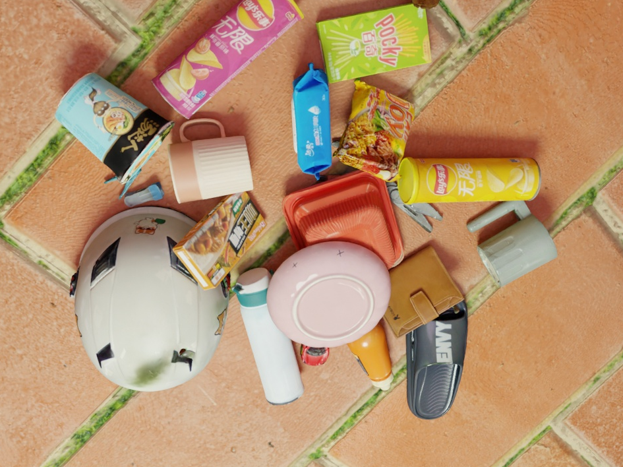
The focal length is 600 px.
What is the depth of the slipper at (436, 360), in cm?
104.1
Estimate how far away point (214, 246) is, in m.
0.850
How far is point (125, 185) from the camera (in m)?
0.863
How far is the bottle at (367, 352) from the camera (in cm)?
102.8
